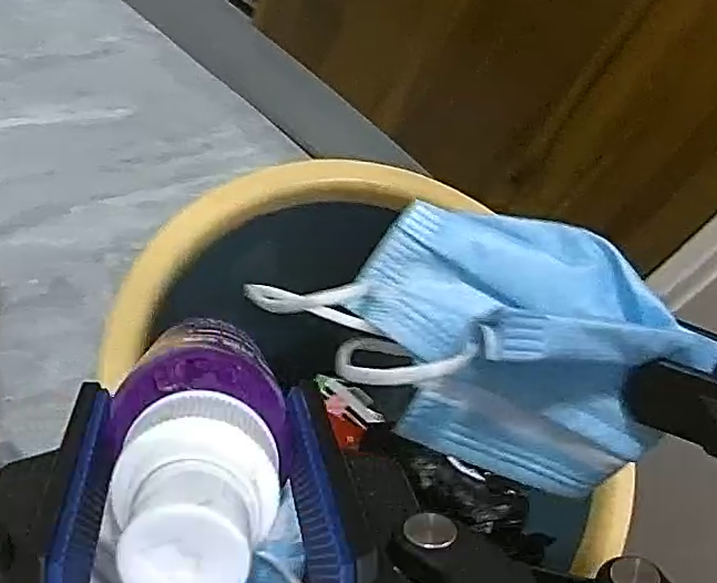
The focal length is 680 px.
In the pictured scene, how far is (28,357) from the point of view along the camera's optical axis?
487 mm

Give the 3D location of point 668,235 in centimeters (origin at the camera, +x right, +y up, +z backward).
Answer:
(25.5, 4.0, -51.3)

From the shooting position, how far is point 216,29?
0.68 meters

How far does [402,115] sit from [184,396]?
534 millimetres

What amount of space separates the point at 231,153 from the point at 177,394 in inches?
23.79

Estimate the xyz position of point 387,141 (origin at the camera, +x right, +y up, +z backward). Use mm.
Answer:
(30, 141, -638)

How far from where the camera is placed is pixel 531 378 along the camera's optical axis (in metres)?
0.17

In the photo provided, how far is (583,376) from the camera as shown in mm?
166

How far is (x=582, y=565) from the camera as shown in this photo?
0.959ft

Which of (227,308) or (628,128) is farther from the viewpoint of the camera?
(628,128)

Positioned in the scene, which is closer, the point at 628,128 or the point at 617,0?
the point at 617,0

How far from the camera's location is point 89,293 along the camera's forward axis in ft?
1.76

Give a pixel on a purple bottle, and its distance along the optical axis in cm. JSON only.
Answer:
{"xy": [198, 401], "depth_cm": 10.3}

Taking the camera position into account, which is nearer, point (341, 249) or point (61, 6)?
point (341, 249)

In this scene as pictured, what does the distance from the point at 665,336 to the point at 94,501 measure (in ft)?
0.45

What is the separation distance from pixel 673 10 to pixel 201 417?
0.45 metres

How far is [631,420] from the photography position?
0.17 metres

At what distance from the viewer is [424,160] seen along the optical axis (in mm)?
619
